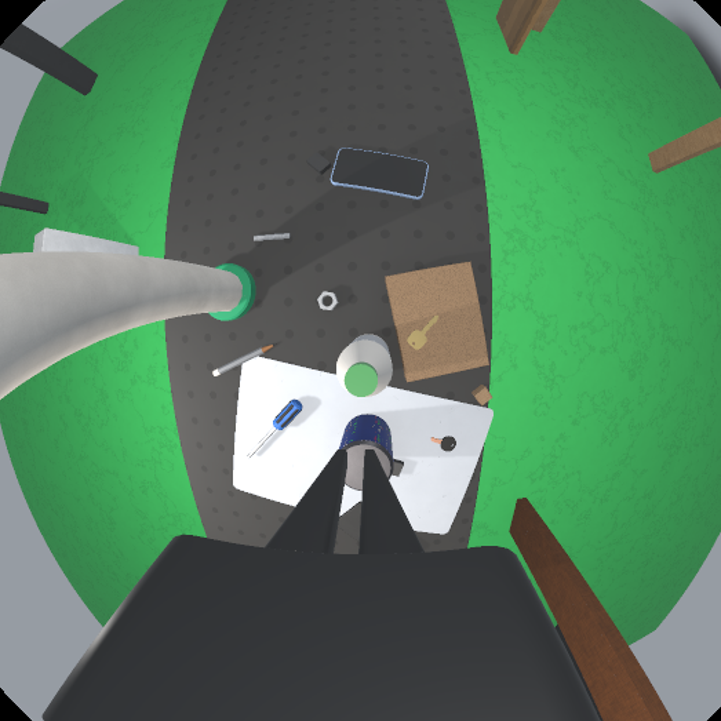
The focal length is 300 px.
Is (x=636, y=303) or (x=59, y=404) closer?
(x=636, y=303)

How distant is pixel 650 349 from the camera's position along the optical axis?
1.218 meters

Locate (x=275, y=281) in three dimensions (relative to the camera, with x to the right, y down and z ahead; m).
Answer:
(-0.131, -0.121, 0.445)

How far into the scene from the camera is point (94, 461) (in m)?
1.580

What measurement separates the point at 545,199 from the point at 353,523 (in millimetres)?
1577

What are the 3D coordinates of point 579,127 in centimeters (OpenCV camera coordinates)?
(124.4, -135.9, 105.7)

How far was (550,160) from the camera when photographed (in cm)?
112.1

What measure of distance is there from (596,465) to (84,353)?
3.306m

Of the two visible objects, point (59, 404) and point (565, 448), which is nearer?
point (565, 448)

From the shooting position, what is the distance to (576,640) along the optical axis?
0.572 meters

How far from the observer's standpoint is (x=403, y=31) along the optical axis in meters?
0.350

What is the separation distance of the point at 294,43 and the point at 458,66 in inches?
13.04

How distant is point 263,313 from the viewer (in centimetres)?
45.4

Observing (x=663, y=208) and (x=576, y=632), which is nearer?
(x=576, y=632)

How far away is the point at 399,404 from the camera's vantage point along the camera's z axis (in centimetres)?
45.9

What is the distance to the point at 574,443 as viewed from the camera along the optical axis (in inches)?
52.40

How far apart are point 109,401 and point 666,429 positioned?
12.132 ft
